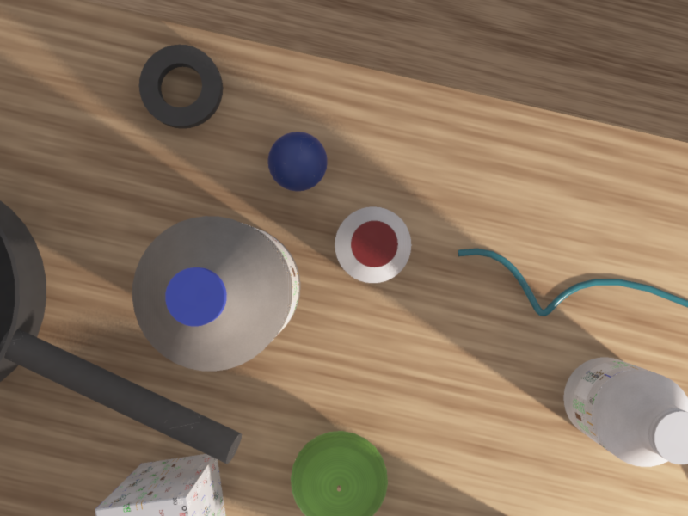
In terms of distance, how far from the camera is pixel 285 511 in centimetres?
101.5

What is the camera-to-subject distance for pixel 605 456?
3.329 ft

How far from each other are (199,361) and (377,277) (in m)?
0.180

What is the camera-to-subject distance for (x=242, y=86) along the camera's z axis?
101.6 centimetres

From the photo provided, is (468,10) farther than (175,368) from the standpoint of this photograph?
Yes

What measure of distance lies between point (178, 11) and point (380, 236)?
0.859m

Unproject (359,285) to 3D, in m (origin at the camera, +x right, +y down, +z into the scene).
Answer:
(0.011, 0.020, 1.015)

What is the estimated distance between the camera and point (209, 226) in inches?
30.35

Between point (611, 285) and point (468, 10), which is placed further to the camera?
point (468, 10)

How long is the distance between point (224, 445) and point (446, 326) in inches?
8.24

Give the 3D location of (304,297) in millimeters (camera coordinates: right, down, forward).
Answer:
(-29, 29, 1015)

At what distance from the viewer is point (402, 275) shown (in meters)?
1.015

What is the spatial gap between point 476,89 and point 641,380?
2.761 ft

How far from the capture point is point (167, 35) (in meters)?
1.016

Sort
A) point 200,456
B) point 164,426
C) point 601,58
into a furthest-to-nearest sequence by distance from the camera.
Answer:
point 601,58 > point 200,456 > point 164,426

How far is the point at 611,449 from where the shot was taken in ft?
2.865

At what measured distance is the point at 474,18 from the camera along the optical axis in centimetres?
166.0
